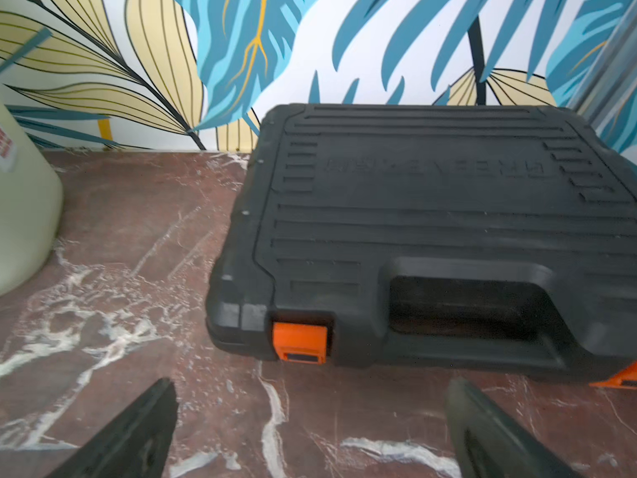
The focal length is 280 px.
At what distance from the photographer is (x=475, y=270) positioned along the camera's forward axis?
204 mm

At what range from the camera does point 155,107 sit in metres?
0.403

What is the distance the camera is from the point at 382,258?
20.7 cm

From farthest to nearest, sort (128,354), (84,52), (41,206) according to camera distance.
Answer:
(84,52)
(41,206)
(128,354)

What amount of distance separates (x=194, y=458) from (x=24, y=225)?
27.2 centimetres

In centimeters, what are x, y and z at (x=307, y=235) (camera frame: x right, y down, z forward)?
(-0.9, -0.3, 22.0)

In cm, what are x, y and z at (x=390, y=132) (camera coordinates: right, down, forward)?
(7.6, -10.7, 30.1)

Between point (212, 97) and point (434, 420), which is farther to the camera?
point (212, 97)

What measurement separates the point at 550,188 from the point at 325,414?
0.259 metres

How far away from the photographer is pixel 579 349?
180mm

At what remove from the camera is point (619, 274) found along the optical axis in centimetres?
19.7

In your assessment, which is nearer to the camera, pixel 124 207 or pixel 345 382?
pixel 345 382

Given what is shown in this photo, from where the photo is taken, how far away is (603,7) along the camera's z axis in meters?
0.305

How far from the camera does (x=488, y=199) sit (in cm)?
24.1

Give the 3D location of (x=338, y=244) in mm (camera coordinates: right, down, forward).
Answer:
(15, 3, 214)

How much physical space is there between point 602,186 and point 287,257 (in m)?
0.277

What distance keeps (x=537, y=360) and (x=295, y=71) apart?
0.371 m

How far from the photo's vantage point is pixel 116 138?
442 mm

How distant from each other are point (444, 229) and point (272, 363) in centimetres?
17.4

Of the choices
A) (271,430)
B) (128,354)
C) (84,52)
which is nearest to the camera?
(271,430)

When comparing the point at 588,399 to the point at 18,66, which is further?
the point at 18,66

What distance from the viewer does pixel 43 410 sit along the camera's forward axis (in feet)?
0.721

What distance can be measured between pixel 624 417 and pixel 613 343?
3.57 inches
